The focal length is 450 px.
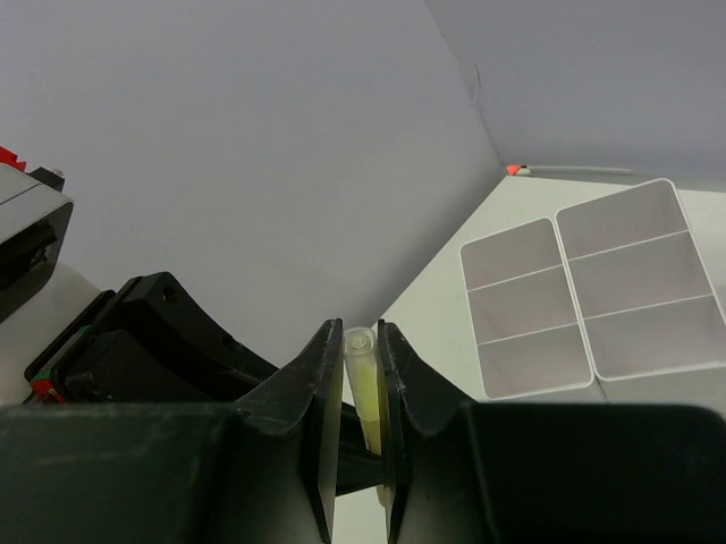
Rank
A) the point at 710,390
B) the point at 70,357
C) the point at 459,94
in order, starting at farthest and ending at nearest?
the point at 459,94
the point at 710,390
the point at 70,357

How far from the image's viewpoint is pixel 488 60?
629 mm

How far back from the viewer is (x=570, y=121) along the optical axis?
2.019ft

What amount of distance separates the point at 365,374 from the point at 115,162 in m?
0.446

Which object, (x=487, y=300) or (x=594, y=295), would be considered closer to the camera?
(x=594, y=295)

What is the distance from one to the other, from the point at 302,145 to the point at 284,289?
19.6 cm

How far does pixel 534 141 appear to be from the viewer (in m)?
0.692

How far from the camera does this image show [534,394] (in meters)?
0.381

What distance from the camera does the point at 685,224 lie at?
0.356 m

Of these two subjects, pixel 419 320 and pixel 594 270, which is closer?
pixel 594 270

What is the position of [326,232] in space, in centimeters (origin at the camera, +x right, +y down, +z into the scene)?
(-4.6, -5.3, 63.4)

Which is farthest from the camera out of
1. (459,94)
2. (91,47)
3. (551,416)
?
(459,94)

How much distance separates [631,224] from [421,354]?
0.286 meters

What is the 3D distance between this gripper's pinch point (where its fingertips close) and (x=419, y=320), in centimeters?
48.9

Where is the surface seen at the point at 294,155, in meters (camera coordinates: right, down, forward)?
(-0.084, -0.149, 0.583)

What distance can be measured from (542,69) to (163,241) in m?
0.526

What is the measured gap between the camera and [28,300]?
0.148m

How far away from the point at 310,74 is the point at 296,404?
0.562m

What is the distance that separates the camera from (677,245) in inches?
14.21

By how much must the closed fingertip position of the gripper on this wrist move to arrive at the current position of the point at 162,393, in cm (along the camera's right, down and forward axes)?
(-6.8, 2.2, 0.6)

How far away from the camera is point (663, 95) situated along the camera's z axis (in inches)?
19.43

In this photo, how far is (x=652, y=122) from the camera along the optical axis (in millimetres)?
528

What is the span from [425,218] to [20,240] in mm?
636

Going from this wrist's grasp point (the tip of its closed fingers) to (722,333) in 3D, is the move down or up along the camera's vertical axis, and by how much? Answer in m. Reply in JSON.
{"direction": "down", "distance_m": 0.026}

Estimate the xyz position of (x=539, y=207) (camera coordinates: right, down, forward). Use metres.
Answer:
(0.262, -0.090, 0.648)

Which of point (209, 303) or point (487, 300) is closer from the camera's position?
point (487, 300)

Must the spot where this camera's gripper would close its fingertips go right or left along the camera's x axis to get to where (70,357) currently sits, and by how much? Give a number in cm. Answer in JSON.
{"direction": "left", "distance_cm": 9.3}
